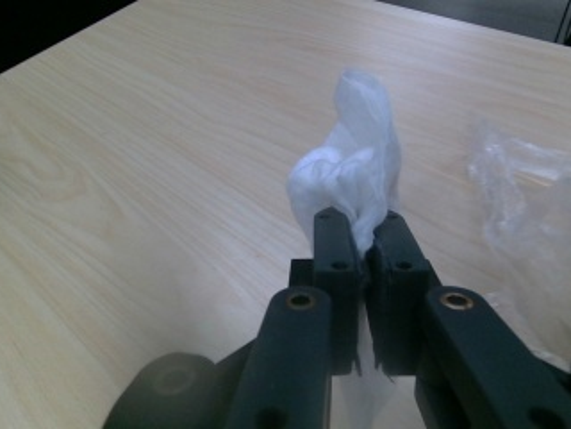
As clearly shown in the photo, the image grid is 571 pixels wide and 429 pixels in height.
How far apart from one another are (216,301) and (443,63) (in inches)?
10.79

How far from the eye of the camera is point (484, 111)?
0.28 meters

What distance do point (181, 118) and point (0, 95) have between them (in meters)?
0.21

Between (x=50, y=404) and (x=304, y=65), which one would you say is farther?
(x=304, y=65)

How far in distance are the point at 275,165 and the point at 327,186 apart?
0.18m

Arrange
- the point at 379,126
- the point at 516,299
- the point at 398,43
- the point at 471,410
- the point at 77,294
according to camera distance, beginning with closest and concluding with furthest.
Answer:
the point at 471,410
the point at 379,126
the point at 516,299
the point at 77,294
the point at 398,43

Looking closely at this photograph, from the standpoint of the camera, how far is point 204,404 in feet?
0.18

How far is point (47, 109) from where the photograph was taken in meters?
0.38

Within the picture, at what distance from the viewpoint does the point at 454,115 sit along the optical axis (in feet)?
0.94

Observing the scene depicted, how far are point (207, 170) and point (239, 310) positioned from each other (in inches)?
4.57

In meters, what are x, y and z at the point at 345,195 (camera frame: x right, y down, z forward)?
(0.017, -0.005, 0.106)

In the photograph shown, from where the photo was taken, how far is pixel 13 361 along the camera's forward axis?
0.23 metres

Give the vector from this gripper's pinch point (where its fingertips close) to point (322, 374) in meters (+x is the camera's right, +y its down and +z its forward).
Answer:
(-0.014, 0.016, -0.057)

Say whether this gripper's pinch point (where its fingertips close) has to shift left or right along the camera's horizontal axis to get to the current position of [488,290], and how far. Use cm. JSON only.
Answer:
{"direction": "right", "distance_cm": 9.1}

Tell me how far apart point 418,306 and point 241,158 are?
237mm

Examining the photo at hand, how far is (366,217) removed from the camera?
100 millimetres

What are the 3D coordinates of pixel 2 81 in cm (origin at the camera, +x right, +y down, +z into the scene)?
(-29.2, -13.8, 42.9)

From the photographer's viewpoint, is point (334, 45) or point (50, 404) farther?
point (334, 45)

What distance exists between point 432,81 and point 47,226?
0.32m

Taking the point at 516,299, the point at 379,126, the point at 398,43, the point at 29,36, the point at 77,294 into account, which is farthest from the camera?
the point at 29,36

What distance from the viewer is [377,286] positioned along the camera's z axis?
0.08 meters

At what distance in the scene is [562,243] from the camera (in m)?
0.19

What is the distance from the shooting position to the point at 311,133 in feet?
0.98

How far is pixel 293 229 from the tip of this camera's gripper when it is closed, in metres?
0.14

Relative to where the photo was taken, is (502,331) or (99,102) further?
(99,102)

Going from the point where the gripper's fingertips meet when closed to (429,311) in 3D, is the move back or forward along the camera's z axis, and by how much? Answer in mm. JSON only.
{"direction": "back", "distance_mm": 43}

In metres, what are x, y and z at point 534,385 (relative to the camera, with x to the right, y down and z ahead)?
(0.033, 0.023, 0.049)
